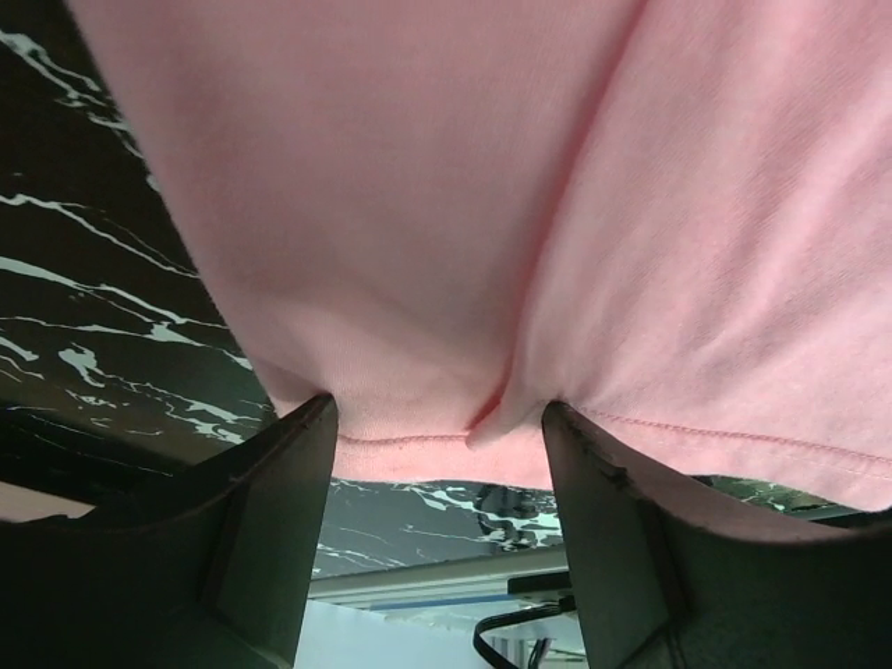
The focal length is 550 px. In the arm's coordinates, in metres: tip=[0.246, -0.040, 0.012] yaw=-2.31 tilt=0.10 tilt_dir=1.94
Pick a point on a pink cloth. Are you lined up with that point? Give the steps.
Pink cloth: pixel (460, 215)
Going straight down, the gripper lands at: (441, 410)
Error right in the picture ≈ 0.003 m
Error up in the picture ≈ 0.068 m
Picture right, in the arm's axes = (cos(yaw), sin(yaw)) = (cos(-2.31), sin(-2.31)) = (-0.674, -0.739)
Picture up, in the arm's axes = (-sin(yaw), cos(yaw)) = (0.739, -0.674)
Move = error right × picture right + error up × picture up = 0.003 × (-0.674, -0.739) + 0.068 × (0.739, -0.674) = (0.048, -0.048) m
Goal = tip + move = (0.246, -0.040) + (0.048, -0.048) = (0.294, -0.088) m
Length of the move = √(0.048² + (-0.048)²) = 0.068 m
Lined up (within 0.02 m)? 0.068 ≥ 0.02, so no
